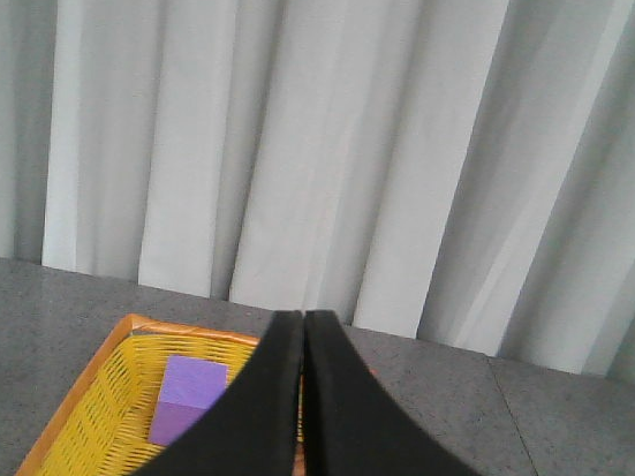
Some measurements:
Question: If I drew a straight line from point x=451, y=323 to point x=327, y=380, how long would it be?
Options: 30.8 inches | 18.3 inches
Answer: 30.8 inches

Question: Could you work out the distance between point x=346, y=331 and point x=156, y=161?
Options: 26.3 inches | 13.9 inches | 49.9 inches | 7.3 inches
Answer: 13.9 inches

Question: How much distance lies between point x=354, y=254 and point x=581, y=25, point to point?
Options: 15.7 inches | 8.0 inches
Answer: 15.7 inches

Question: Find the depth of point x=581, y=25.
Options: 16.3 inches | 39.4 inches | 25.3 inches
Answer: 25.3 inches

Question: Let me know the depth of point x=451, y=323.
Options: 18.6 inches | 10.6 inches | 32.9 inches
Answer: 32.9 inches

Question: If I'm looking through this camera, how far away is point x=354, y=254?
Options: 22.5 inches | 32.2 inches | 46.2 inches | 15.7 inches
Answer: 32.2 inches

